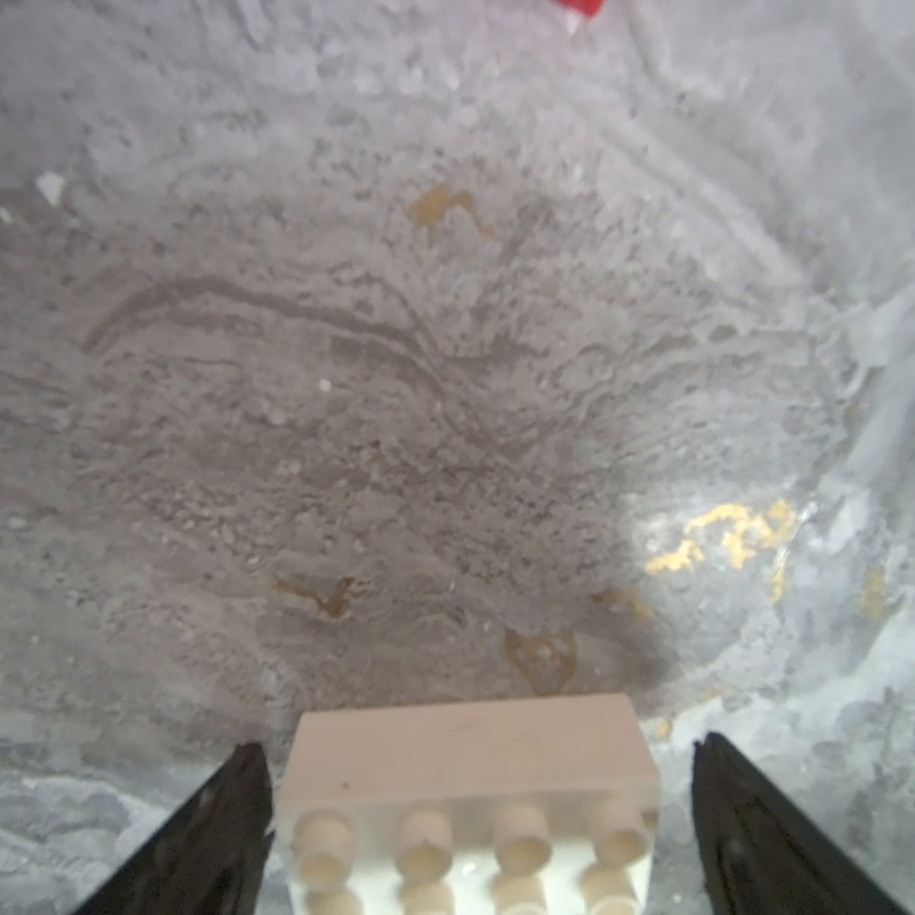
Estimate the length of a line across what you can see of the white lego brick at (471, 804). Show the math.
Actual size ≈ 6.0 cm
Edge pixels: (277, 804), (658, 804)
Apparent size = 658 - 277 = 381 px
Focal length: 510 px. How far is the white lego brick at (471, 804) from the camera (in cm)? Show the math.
Depth = focal length * actual size / apparent size = 510 * 6.0 / 381 = 8.0 cm
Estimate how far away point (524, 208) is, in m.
0.07
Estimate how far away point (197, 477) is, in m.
0.08
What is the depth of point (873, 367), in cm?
8.6
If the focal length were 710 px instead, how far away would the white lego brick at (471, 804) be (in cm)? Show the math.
Depth = focal length * actual size / apparent size = 710 * 6.0 / 381 = 11.2 cm
